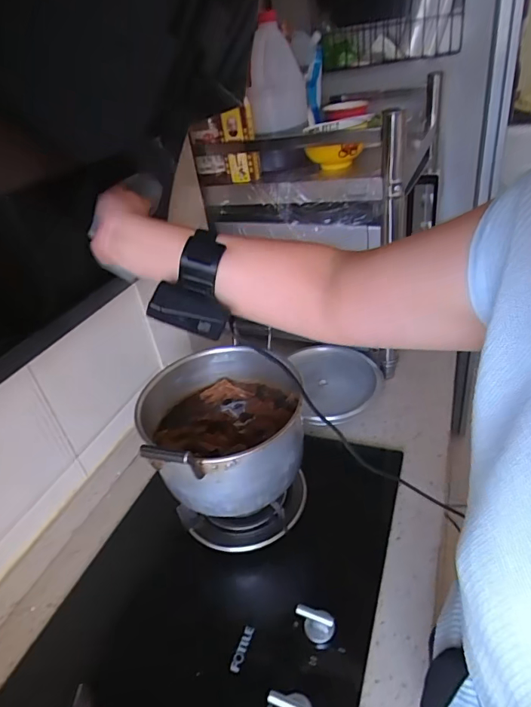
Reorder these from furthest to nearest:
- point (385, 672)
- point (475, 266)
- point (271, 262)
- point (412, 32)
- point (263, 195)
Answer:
point (412, 32), point (263, 195), point (385, 672), point (271, 262), point (475, 266)

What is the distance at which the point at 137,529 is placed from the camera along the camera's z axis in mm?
732

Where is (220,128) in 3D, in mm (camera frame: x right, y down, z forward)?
(-79, -399, 791)

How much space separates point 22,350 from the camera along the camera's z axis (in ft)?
1.669

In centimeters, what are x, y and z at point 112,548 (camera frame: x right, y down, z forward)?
(-24.7, 31.4, 72.0)

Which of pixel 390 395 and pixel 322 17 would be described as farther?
pixel 322 17

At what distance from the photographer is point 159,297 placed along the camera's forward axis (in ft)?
1.294

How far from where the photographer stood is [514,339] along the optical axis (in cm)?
24.8

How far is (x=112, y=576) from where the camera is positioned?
702 mm

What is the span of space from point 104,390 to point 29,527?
0.239 metres

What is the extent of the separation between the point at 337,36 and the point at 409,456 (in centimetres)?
103.6

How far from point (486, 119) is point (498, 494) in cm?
129.1

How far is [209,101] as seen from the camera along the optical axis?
0.992 meters

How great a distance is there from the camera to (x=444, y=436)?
775 millimetres

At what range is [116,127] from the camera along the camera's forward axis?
42.96 inches

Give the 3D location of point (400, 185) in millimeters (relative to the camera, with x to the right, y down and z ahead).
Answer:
(218, -270, 717)

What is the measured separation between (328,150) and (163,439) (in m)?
0.547

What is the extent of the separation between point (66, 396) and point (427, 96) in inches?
43.36

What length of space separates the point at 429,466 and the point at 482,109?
101.0 centimetres

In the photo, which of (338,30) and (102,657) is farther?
(338,30)

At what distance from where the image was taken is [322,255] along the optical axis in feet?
1.353

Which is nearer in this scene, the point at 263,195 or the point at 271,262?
the point at 271,262

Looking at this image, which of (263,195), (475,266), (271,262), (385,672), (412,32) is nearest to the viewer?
(475,266)
